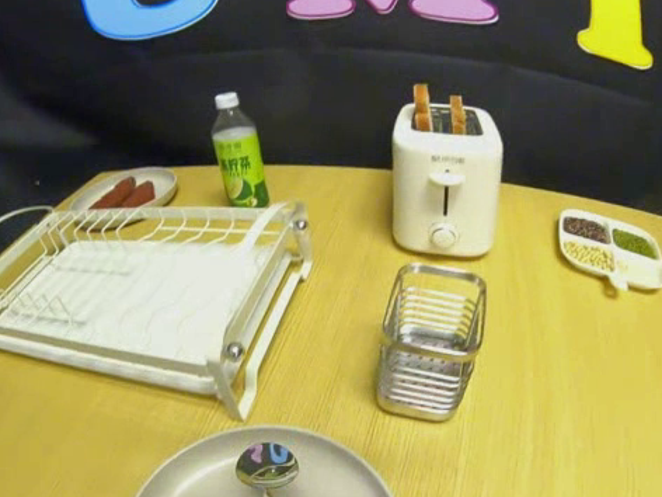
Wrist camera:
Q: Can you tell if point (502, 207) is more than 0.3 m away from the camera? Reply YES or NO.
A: YES
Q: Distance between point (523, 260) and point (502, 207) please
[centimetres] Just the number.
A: 14.5
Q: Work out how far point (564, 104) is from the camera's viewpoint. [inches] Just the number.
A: 27.5
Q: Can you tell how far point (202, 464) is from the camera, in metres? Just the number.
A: 0.288
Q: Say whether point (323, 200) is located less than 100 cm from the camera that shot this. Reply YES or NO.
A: YES
